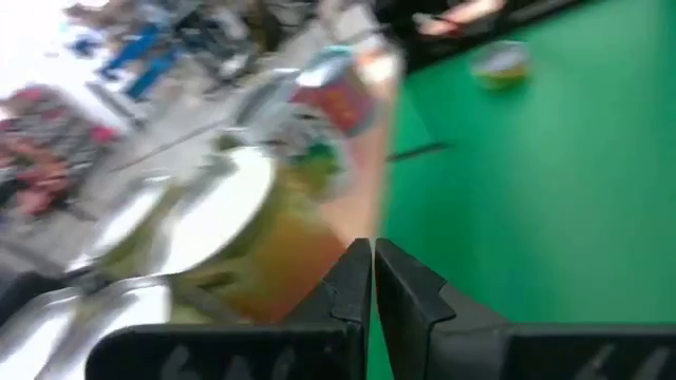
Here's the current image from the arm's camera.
Tell me how far into the scene the spot at pixel 297,114 sits, measured from the camera.
[A] 88.7cm
[B] 22.5cm
[C] 176.2cm
[D] 44.7cm

B

Let me know the depth of the spot at pixel 200,245.
[A] 13.6cm
[B] 8.7cm

A

the depth at the spot at pixel 34,343?
[A] 15.5cm
[B] 10.4cm
[C] 23.1cm

A

